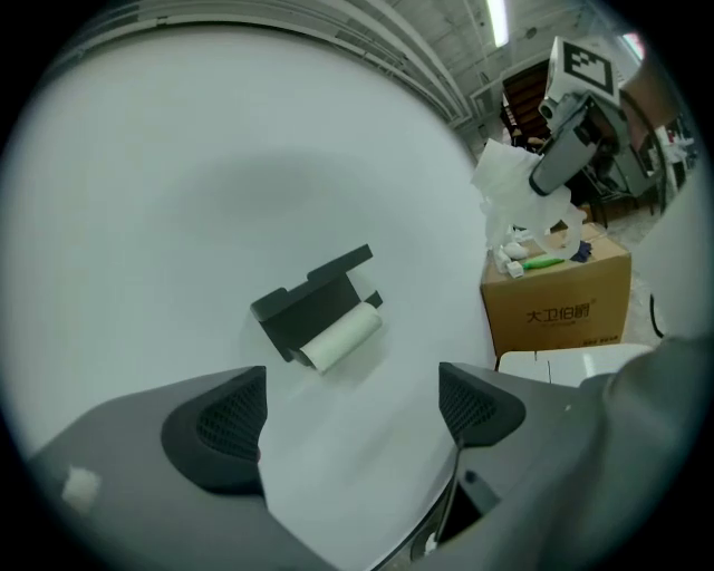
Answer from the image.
Prompt: Is the surface at column 373, row 302 set back farther from the camera than the new toilet paper roll at column 343, row 337?
A) Yes
B) No
Response: A) Yes

Prompt: 100 mm: is the black wall holder at column 310, row 300 farther than that from the camera?
A) Yes
B) No
Response: A) Yes

Prompt: Give me the range from the camera to the surface at column 338, row 409.
A) 521 mm
B) 254 mm
Response: B) 254 mm

Prompt: Can you tell me whether the surface at column 287, row 259 or the surface at column 393, row 143 is closer to the camera?
A) the surface at column 287, row 259
B) the surface at column 393, row 143
Response: A) the surface at column 287, row 259

Prompt: Say the depth of the surface at column 306, row 346.
A) 180 mm
B) 110 mm
Response: A) 180 mm

